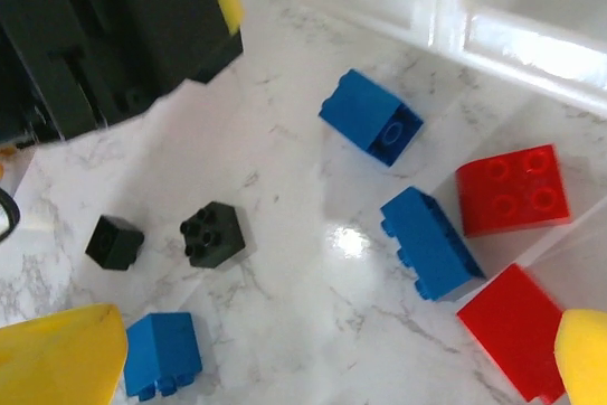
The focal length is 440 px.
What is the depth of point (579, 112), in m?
0.199
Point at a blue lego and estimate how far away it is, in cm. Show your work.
Location: (362, 111)
Opposite edges: (334, 91), (408, 144)
Size in pixels = √((408 - 334)² + (144 - 91)²) = 91 px
Real size ≈ 4.9 cm
Depth = focal length · real size / size in pixels = 440 · 4.9 / 91 = 23.7 cm
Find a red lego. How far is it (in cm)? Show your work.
Location: (511, 318)
Opposite edges: (496, 362), (561, 309)
Size in pixels = √((561 - 496)² + (362 - 309)²) = 84 px
Real size ≈ 3.1 cm
Depth = focal length · real size / size in pixels = 440 · 3.1 / 84 = 16.2 cm
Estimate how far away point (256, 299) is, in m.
0.266
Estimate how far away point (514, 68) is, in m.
0.186
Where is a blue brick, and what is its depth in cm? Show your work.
Location: (163, 364)
Opposite edges: (151, 315), (167, 395)
Size in pixels = √((167 - 151)² + (395 - 315)²) = 82 px
Real size ≈ 4.8 cm
Depth = focal length · real size / size in pixels = 440 · 4.8 / 82 = 25.8 cm
